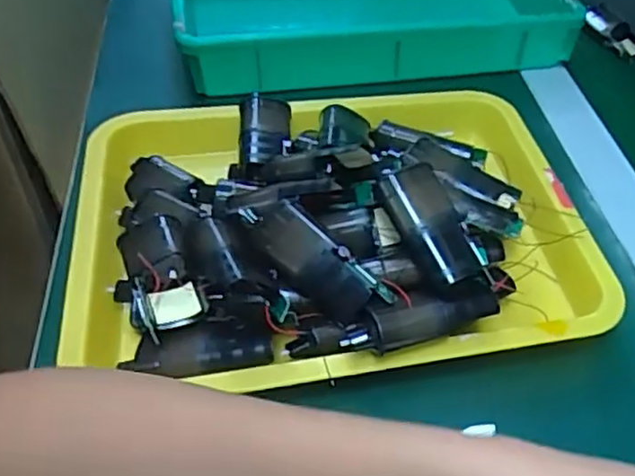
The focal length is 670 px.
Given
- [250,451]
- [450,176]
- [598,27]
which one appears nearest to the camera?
[250,451]

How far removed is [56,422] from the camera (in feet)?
0.90

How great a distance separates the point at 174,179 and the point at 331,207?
0.436ft

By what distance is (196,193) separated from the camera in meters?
0.49

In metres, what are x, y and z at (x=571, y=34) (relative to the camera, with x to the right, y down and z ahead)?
(0.244, -0.197, 0.620)

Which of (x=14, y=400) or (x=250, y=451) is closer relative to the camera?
(x=250, y=451)

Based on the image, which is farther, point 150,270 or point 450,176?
point 450,176

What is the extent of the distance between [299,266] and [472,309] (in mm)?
104

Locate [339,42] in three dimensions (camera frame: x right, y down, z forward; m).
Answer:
(0.020, -0.168, 0.584)

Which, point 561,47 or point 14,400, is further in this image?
point 561,47

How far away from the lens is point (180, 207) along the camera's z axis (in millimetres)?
466

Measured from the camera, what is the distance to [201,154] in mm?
552

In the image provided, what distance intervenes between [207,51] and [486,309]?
34.3cm

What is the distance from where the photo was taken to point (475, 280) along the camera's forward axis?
398mm

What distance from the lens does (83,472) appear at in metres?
0.27

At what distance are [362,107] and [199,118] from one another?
0.421 feet

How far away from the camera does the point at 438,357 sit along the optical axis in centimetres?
37.5

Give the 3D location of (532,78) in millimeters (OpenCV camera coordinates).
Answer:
(218, -163, 660)

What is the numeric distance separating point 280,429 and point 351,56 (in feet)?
1.38

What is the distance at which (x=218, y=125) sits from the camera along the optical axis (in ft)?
1.78

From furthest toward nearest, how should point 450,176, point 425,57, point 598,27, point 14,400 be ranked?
point 598,27
point 425,57
point 450,176
point 14,400

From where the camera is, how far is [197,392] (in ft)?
0.92

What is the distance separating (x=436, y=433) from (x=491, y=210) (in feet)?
0.78
